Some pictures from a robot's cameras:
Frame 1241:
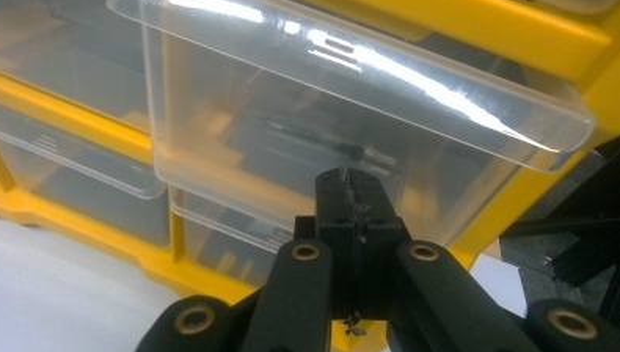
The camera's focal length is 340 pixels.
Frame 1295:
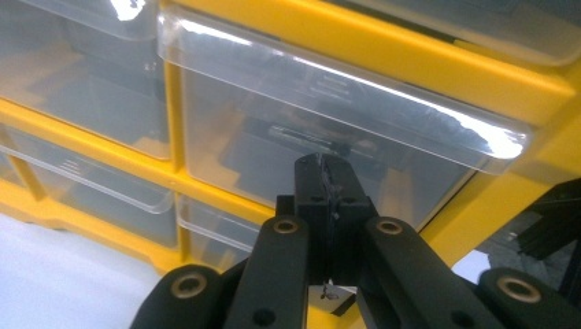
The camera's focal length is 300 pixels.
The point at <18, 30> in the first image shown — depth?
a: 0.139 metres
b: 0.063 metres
a
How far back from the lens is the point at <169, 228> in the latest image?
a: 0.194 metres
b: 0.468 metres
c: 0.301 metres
a
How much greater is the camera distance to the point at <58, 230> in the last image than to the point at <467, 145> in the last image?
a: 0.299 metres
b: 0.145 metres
b
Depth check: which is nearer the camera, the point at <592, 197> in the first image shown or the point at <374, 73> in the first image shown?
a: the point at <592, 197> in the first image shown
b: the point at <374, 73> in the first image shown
b
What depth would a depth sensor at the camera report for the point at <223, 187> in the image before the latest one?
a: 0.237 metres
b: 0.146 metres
b
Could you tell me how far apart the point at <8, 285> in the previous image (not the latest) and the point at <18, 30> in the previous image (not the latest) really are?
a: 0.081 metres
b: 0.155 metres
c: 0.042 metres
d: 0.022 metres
b
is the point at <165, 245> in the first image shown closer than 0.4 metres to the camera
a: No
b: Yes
b
